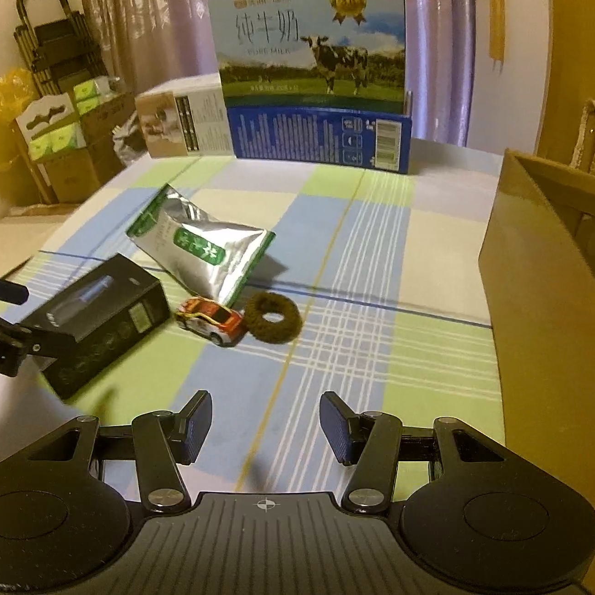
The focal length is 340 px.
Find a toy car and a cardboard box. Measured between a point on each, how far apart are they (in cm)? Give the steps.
Toy car: pixel (203, 316), depth ≈ 27.1 cm
Cardboard box: pixel (117, 302), depth ≈ 25.9 cm
Offset in the image plane ≈ 7.1 cm
Depth offset = 27.1 - 25.9 = 1.2 cm
Total distance = sqrt(offset in the image plane^2 + depth offset^2) = sqrt(7.1^2 + 1.2^2) = 7.2 cm
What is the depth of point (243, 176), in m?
0.47
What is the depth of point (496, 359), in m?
0.23
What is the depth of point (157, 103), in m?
0.49
